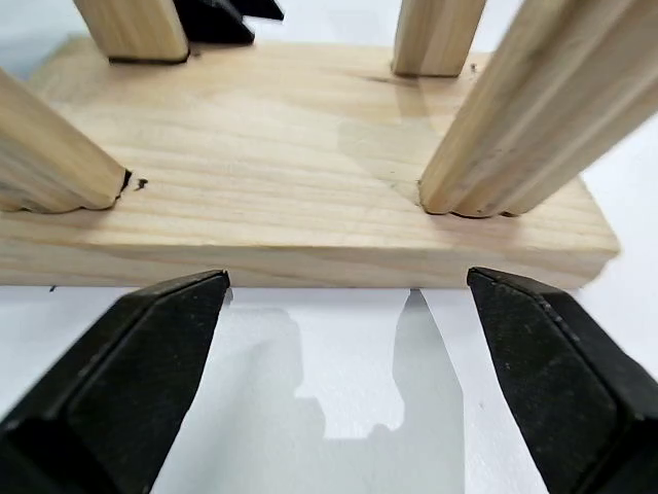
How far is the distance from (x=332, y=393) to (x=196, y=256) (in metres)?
0.070

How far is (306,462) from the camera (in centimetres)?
10.1

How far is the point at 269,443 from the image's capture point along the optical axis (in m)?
0.103

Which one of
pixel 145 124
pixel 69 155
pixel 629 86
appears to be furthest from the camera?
pixel 145 124

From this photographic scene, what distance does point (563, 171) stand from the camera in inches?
3.91

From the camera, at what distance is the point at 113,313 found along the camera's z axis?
6.5cm

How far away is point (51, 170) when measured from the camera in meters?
0.097

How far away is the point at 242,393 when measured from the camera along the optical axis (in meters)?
0.112

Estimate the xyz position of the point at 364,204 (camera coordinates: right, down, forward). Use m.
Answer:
(0.010, -0.022, 0.120)

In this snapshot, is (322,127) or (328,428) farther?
(322,127)

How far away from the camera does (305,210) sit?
0.116 meters

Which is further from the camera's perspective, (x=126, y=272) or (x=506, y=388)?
(x=126, y=272)

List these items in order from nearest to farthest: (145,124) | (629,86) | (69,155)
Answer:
(629,86) < (69,155) < (145,124)

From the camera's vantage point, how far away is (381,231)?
117mm

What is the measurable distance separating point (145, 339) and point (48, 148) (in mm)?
76

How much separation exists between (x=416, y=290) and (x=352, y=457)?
0.068m

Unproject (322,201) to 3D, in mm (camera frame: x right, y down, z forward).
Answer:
(-6, -23, 119)

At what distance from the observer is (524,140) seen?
8.6 centimetres

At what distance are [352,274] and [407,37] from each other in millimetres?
131

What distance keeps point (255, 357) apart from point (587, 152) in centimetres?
12.8

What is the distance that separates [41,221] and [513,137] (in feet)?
0.526

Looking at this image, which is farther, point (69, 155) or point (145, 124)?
point (145, 124)

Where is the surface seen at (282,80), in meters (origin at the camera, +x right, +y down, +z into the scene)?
(-0.031, -0.099, 0.171)
